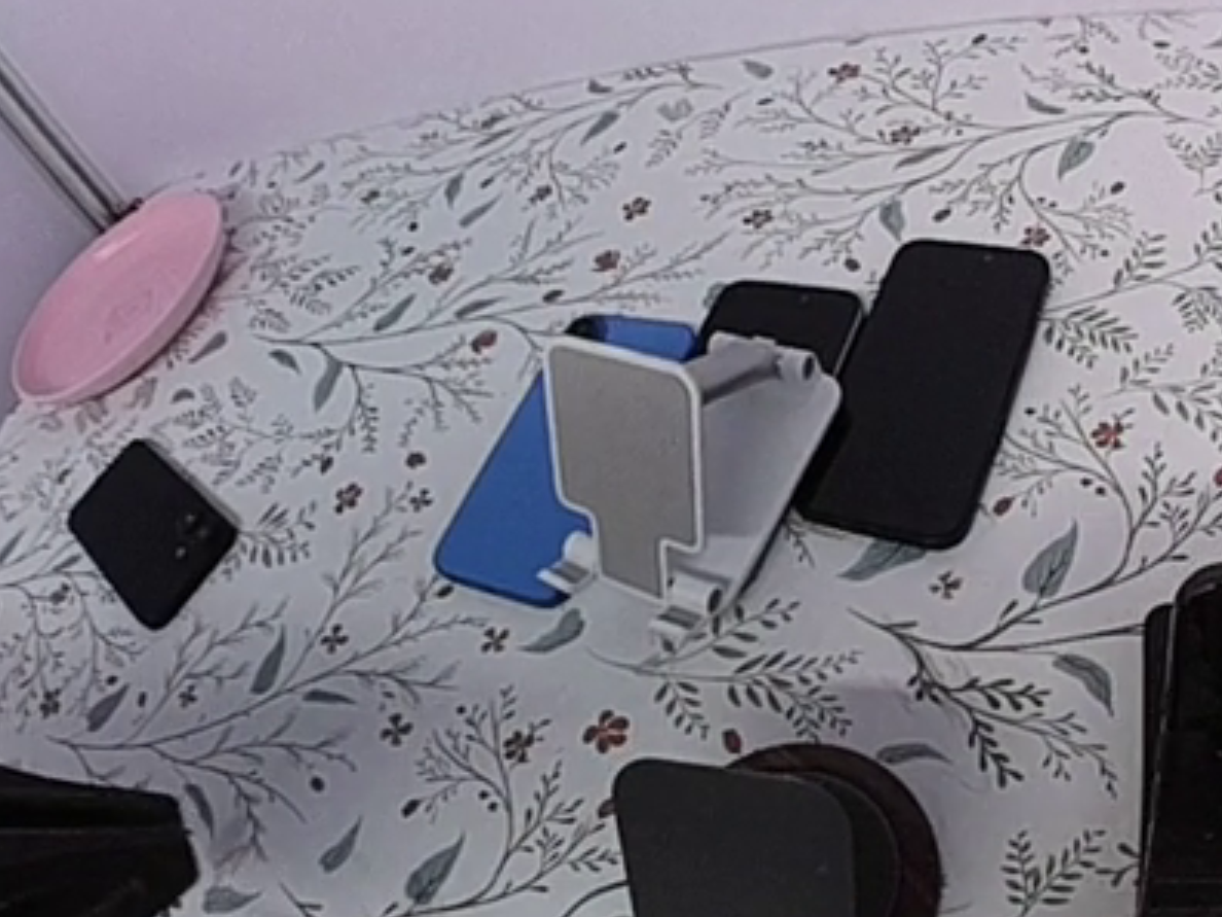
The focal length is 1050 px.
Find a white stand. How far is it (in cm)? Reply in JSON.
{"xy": [680, 455], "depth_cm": 33.6}
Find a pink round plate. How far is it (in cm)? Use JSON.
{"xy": [131, 291], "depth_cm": 70.8}
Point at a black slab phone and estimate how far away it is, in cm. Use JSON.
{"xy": [143, 523], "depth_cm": 53.9}
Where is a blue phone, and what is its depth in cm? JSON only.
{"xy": [507, 532], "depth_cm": 44.0}
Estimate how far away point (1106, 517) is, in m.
0.35
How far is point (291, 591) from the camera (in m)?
0.48
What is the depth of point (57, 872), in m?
0.20
